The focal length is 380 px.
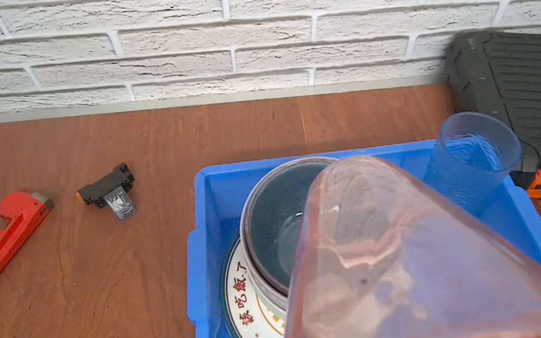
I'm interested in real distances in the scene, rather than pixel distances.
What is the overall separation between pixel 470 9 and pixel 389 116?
8.47 inches

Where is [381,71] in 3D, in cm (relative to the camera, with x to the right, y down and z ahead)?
(20.8, -16.8, 70.3)

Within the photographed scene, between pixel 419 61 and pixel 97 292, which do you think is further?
pixel 419 61

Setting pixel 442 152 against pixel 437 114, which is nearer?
pixel 442 152

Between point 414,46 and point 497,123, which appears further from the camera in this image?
point 414,46

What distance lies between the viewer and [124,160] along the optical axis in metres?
0.594

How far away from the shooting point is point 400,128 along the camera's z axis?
0.616 m

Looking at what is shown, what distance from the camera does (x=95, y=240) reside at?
20.37 inches

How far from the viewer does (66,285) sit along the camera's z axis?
1.587 ft

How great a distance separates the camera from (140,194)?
0.558m

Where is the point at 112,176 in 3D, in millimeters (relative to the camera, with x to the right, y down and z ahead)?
(-222, 10, 549)

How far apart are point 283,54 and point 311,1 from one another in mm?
97

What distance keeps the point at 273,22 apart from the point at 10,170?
45.3 cm

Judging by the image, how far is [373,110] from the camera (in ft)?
2.102

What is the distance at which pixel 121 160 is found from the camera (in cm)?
59.4

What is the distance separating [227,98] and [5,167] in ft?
1.161

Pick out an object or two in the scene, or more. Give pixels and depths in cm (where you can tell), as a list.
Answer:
- pink tumbler [415, 293]
- blue tumbler [471, 165]
- dark blue bowl [275, 217]: 38.6 cm
- blue bin [216, 187]: 47.3 cm
- teal-rimmed white plate [251, 311]: 41.8 cm

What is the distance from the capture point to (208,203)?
1.470 ft
